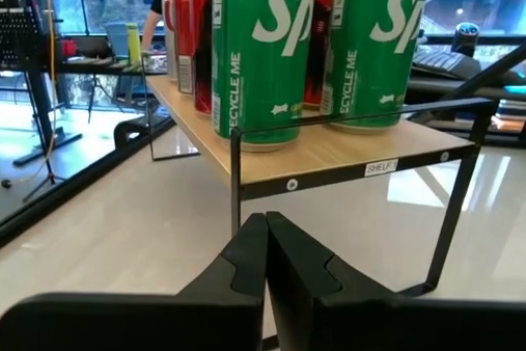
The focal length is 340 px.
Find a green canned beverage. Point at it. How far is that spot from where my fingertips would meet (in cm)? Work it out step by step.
Where the fingertips would meet: at (255, 230), depth ≈ 11.0 cm
Green canned beverage: at (260, 8), depth ≈ 19.0 cm
Forward = object depth − fingertip depth = 19.0 − 11.0 = 8.0 cm
Right of the fingertips ≈ 1.1 cm
Down from the fingertips ≈ -11.1 cm
Distance = √(forward² + right² + down²) = √(8.0² + 1.1² + (-11.1)²) = 13.7 cm
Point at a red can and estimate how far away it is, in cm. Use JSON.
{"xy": [316, 88], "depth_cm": 32.2}
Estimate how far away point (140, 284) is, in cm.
32.2
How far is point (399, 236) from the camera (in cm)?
38.8
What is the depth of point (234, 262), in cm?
7.1
